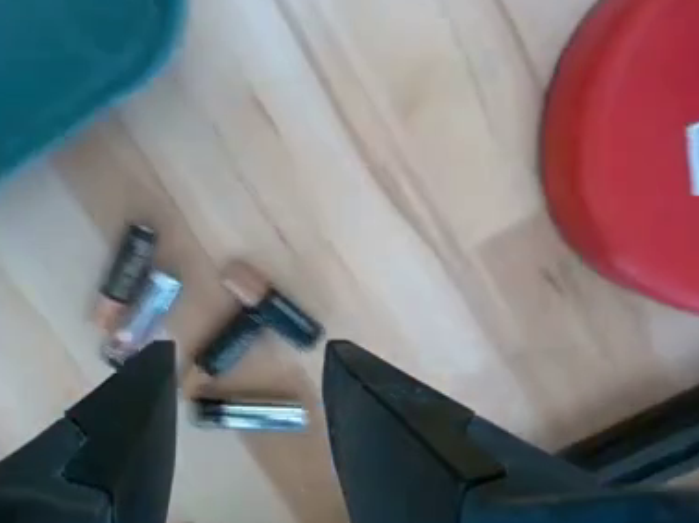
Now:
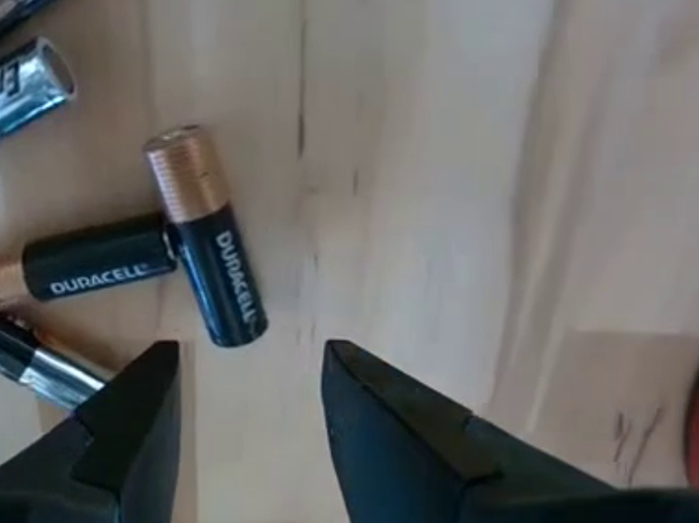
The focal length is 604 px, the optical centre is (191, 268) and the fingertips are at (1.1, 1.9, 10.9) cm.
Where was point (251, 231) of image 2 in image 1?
[289, 292]
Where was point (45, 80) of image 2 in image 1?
[169, 280]
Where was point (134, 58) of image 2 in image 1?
[196, 251]
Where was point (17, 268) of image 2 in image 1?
[196, 367]
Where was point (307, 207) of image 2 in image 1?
[308, 268]
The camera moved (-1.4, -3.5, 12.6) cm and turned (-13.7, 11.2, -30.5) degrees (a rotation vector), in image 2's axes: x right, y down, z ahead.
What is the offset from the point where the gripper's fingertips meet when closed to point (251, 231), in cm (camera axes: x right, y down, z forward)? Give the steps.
In image 1: (289, 292)
Lens distortion: small
Without the rotation = (289, 292) rotated by (13.7, -11.2, 30.5) degrees = (188, 169)
Shift in x = 188 − 251 = -63 px
Pixels from centre = 188 − 191 = -3 px
Depth = (focal length × move right − pixels from centre × move ahead) ÷ shift = (604 × (-1.4) − (-3) × 12.6) ÷ (-63) = (-845.6 − (-37.8)) ÷ (-63) = -807.8 ÷ (-63) = 12.8 cm
Right of the camera = (x − centre x) × depth ÷ focal length = (251 − 191) × 12.8 ÷ 604 = 1.3 cm
Down from the camera = (y − centre y) × depth ÷ focal length = (231 − 268) × 12.8 ÷ 604 = -0.8 cm
Offset = (right, down, depth) − fingertips = (1.3, -0.8, 12.8) − (1.1, 1.9, 10.9) = (0.2, -2.7, 1.9) cm
Between the fingers? no
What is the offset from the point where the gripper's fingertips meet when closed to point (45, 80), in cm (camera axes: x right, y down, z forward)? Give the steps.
In image 1: (169, 280)
Lens distortion: too large to triangulate
Depth ≈ 11.2 cm
Right of the camera = (x − centre x) × depth ÷ focal length = (45 − 191) × 11.2 ÷ 604 = -2.7 cm
Down from the camera = (y − centre y) × depth ÷ focal length = (80 − 268) × 11.2 ÷ 604 = -3.5 cm
Offset = (right, down, depth) − fingertips = (-2.7, -3.5, 11.2) − (1.1, 1.9, 10.9) = (-3.8, -5.4, 0.3) cm
Between the fingers? no
